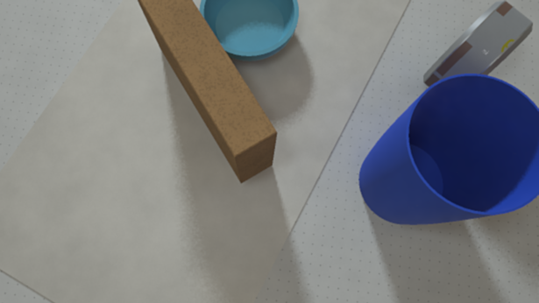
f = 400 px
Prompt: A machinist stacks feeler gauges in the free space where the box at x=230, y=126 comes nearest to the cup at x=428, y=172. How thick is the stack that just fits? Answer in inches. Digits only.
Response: 3

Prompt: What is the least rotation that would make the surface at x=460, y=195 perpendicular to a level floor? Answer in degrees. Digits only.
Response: 3

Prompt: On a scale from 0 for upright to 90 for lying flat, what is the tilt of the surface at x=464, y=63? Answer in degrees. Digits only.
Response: 38

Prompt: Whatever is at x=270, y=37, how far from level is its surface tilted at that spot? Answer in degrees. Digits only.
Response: 0

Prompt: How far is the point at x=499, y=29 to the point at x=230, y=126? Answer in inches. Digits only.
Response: 8

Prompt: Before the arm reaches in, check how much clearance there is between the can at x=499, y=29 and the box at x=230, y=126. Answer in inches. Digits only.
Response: 6

